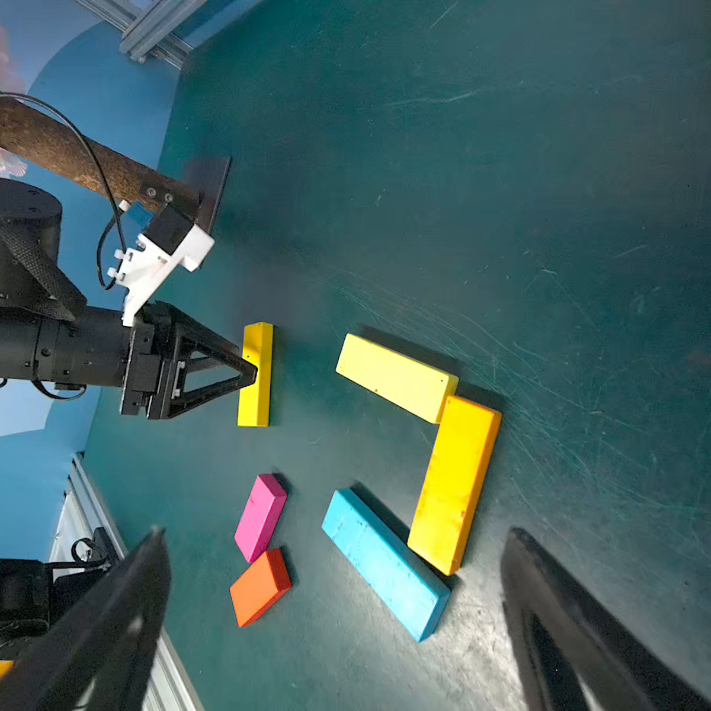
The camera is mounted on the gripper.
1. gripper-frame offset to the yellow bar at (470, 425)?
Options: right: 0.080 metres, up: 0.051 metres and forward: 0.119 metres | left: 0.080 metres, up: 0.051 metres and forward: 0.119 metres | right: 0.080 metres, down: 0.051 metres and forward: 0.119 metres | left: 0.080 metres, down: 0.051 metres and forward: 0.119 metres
right: 0.080 metres, down: 0.051 metres and forward: 0.119 metres
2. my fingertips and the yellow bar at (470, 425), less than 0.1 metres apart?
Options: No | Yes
No
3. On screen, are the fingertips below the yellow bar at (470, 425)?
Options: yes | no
yes
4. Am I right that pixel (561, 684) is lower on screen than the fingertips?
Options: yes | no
yes
